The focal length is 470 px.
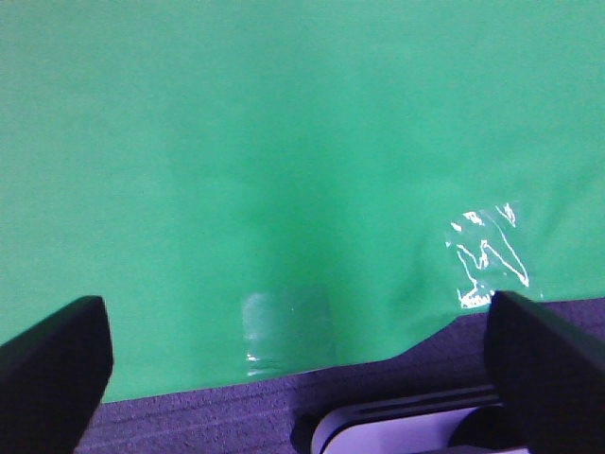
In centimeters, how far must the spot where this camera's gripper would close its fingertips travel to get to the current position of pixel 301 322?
20.1

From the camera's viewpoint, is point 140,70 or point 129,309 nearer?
point 129,309

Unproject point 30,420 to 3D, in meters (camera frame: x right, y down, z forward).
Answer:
(-0.050, 0.040, 0.087)

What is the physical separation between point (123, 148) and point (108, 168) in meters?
0.018

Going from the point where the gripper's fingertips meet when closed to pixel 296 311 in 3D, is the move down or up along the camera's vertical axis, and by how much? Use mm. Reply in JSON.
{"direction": "down", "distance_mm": 40}

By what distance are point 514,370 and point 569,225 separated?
0.912ft

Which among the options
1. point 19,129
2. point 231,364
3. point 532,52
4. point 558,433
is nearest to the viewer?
point 558,433

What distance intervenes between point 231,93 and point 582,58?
28.0 cm

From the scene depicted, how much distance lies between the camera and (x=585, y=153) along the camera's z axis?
1.170ft

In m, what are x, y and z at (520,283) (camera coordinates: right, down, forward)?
(0.155, 0.054, 0.331)

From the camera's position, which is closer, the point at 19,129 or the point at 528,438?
the point at 528,438

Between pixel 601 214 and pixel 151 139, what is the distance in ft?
1.097

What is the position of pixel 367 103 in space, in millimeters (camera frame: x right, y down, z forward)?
(51, -79, 357)

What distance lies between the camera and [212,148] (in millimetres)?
341

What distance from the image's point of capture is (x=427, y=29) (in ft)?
1.223

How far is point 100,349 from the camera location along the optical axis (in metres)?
0.114

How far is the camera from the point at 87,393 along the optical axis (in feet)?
0.354

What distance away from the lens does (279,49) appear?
1.189 ft

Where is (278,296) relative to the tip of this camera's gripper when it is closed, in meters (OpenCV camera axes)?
(-0.015, 0.030, 0.199)

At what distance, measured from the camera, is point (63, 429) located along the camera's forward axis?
9.8 centimetres

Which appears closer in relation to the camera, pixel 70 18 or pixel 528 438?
pixel 528 438

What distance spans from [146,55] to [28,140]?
0.104m

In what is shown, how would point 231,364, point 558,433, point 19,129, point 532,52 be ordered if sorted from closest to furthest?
point 558,433, point 231,364, point 19,129, point 532,52

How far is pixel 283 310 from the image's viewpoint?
0.318m

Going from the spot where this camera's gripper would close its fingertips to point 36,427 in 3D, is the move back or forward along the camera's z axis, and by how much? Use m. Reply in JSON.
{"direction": "back", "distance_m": 0.032}

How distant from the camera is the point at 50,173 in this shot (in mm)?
331

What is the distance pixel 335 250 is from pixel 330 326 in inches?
2.06
